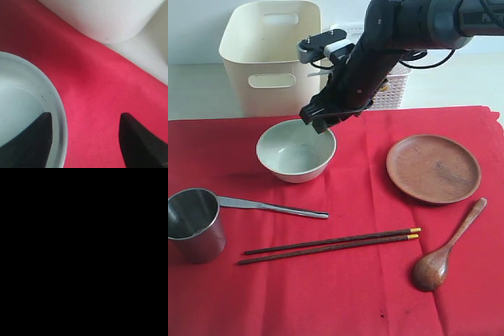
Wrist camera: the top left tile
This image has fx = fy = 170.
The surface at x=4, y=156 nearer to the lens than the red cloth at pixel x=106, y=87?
Yes
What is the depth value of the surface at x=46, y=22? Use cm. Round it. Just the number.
17
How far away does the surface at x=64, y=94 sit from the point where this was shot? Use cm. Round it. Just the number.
18
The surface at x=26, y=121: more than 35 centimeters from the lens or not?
No
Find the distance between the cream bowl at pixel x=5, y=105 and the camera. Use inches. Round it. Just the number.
7
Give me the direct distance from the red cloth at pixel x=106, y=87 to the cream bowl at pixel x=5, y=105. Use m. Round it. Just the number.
0.10
